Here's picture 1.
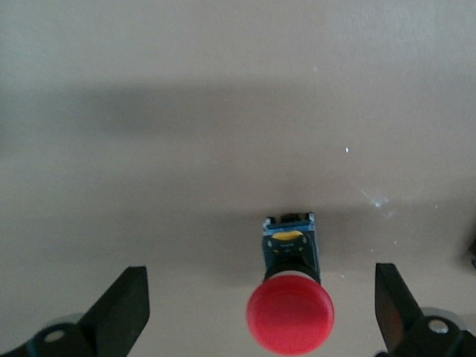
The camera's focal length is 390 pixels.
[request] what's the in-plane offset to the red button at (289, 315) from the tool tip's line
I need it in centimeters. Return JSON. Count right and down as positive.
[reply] {"right_cm": 1, "down_cm": 2}
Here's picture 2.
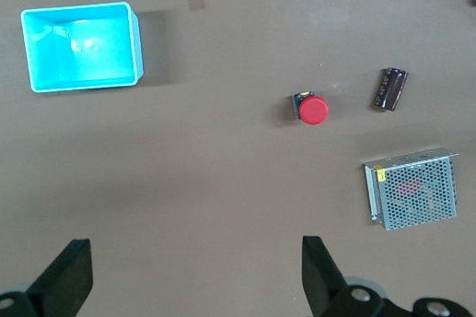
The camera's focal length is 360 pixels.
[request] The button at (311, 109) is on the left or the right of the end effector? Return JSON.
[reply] {"estimate": "right"}
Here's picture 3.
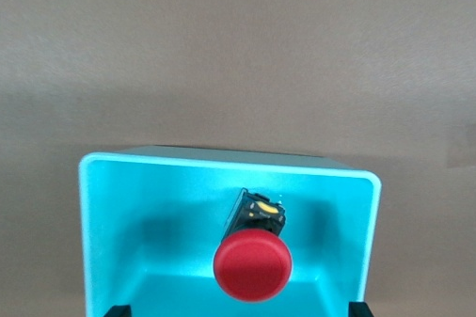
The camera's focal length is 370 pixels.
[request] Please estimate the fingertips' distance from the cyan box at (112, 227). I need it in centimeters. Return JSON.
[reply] {"estimate_cm": 9}
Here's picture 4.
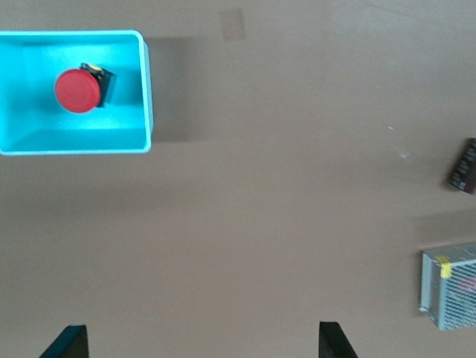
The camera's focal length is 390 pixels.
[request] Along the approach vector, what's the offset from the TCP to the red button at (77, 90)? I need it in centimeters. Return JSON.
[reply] {"estimate_cm": 19}
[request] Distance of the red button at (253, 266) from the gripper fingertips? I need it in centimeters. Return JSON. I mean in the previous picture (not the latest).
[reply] {"estimate_cm": 2}
